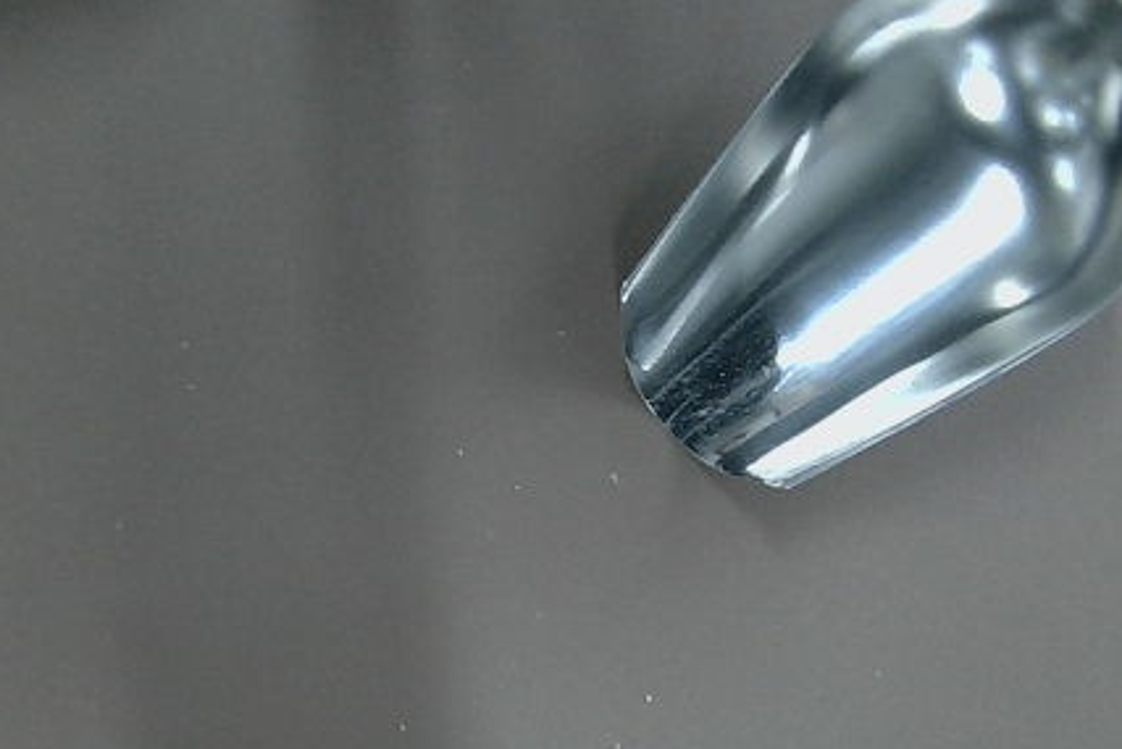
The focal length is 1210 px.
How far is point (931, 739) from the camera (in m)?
0.344
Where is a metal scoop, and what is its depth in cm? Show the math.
Pixel: (907, 214)
Opposite edges: (838, 21), (1113, 296)
Apparent size = √((1113 - 838)² + (296 - 21)²) = 389 px
Physical size ≈ 9.8 cm
Distance from the camera = focal length · physical size / apparent size = 1210 · 9.8 / 389 = 30.5 cm
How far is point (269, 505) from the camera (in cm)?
34.2
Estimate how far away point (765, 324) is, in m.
0.324
